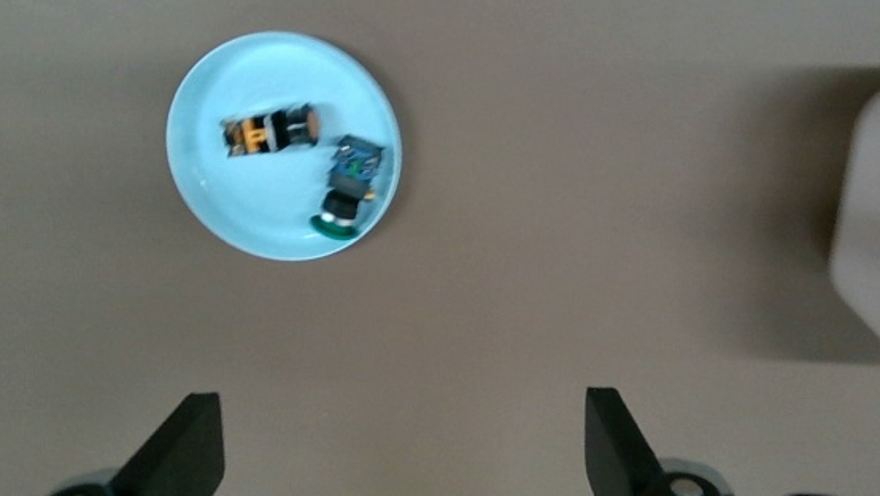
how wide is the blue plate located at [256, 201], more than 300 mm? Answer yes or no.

No

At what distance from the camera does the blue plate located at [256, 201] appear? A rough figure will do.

Looks like 51 cm.

